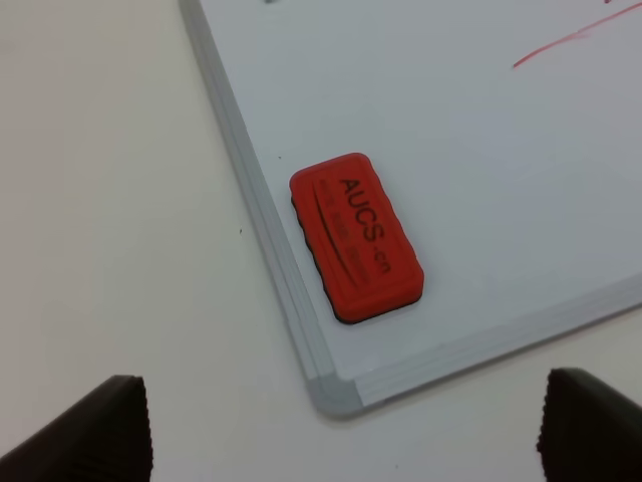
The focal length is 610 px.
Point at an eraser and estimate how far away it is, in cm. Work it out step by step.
Location: (357, 236)
Endpoints: (327, 160), (385, 311)
Size in pixels = sqrt((385 - 327)^2 + (311 - 160)^2) = 162 px
Real size: about 10.5 cm
Depth = focal length * real size / size in pixels = 610 * 10.5 / 162 = 39.5 cm
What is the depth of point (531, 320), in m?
0.353
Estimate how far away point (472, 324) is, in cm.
35.5
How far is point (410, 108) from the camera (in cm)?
44.8
